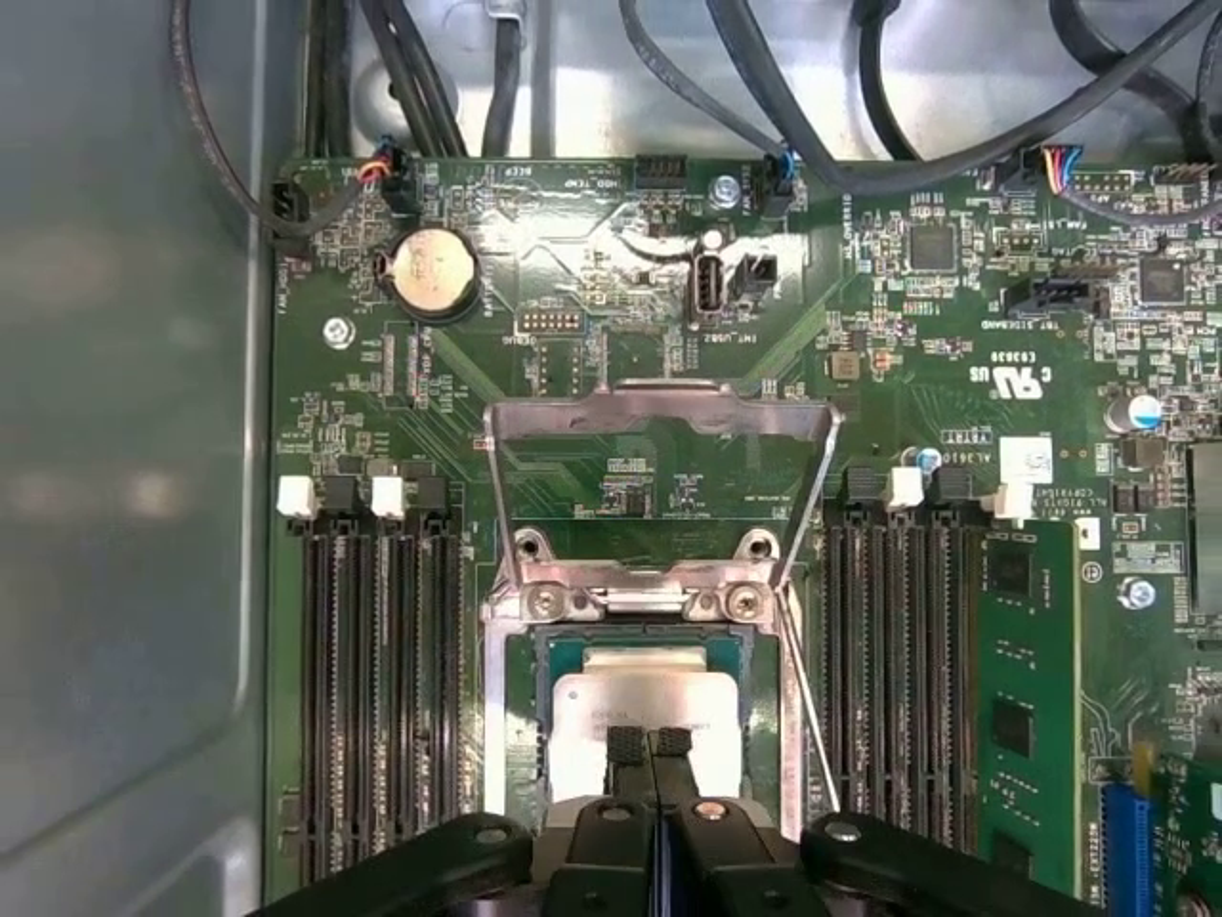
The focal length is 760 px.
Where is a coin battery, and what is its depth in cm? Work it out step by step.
Position in the image: (432, 272)
Endpoints: (399, 236), (473, 311)
Size in the image = √((473 - 399)² + (311 - 236)²) = 105 px
True size ≈ 2.4 cm
Depth = focal length × true size / size in the image = 760 × 2.4 / 105 = 17.4 cm
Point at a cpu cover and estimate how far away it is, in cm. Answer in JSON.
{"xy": [659, 407], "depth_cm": 12.7}
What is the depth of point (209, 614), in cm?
15.9
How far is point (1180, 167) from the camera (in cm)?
18.9
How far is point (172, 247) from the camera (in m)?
0.145
